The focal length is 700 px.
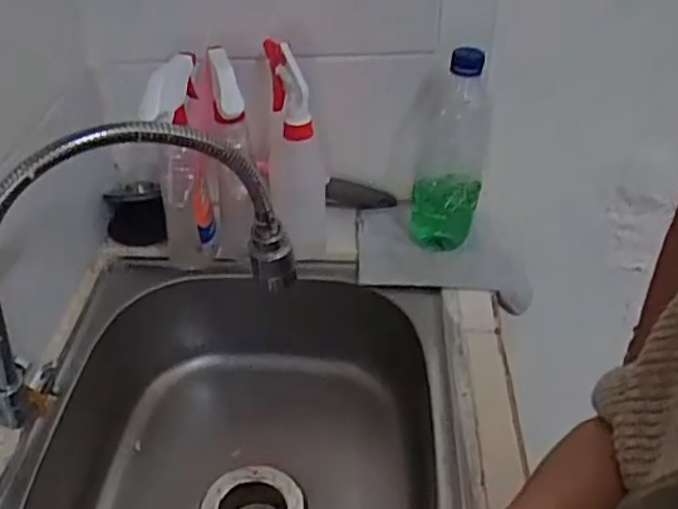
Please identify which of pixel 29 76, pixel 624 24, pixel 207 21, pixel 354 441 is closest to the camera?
pixel 29 76

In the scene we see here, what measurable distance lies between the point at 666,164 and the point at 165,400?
0.669 meters

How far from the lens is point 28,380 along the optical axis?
57.4cm

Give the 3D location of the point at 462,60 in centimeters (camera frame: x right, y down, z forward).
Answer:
(12.0, -18.9, 69.3)

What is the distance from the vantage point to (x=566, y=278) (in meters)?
0.923

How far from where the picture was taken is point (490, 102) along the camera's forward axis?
70.7 centimetres

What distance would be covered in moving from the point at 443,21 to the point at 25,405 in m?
0.616

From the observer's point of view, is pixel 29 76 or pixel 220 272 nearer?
pixel 29 76

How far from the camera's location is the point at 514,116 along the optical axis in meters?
0.731

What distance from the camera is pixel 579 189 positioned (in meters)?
0.848

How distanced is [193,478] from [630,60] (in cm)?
69.2

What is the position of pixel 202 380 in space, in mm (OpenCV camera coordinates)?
(-167, 154, 847)

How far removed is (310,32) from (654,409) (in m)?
0.480

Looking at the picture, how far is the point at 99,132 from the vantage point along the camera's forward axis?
451 millimetres

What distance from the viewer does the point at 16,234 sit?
75.3 centimetres

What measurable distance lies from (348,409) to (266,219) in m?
0.337

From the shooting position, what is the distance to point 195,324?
0.850 meters

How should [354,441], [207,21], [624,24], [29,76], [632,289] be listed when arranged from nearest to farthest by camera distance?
[29,76] < [207,21] < [624,24] < [354,441] < [632,289]

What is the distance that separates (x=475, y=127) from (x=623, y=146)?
0.712ft

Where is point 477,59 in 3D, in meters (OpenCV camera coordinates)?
(0.134, -0.189, 0.689)

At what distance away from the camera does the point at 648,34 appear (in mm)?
751

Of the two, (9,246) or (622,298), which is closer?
(9,246)

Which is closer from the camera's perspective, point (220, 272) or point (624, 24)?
point (624, 24)
